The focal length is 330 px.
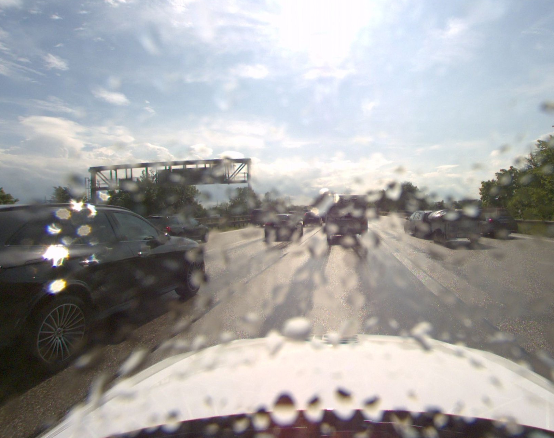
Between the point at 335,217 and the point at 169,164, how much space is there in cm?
3156

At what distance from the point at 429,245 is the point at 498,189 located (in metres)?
30.1

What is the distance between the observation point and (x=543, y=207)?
66.6 feet

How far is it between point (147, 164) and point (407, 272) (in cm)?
4142

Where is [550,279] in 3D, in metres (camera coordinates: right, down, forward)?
(5.62, 1.24, 6.09)

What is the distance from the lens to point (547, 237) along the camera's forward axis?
47.2ft

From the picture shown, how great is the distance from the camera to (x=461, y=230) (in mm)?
12005

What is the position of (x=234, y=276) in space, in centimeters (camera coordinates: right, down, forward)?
(-97, 134, 813)

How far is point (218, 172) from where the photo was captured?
140 feet

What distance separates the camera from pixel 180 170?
43763mm

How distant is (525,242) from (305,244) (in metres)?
9.38

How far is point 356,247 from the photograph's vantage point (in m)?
16.2

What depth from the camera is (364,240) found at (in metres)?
16.2

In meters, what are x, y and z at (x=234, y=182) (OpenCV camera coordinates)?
(-4.87, -4.37, 41.22)

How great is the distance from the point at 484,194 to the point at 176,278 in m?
44.3

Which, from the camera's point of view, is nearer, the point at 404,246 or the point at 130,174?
the point at 404,246

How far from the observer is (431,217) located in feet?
45.7

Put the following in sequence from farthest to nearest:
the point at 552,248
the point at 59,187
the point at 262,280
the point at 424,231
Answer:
the point at 59,187, the point at 424,231, the point at 552,248, the point at 262,280

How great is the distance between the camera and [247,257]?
450 inches

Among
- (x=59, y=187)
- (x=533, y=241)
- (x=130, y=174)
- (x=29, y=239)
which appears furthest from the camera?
(x=59, y=187)

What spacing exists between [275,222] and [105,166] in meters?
34.9

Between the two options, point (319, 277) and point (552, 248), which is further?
point (552, 248)

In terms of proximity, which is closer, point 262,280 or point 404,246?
point 262,280
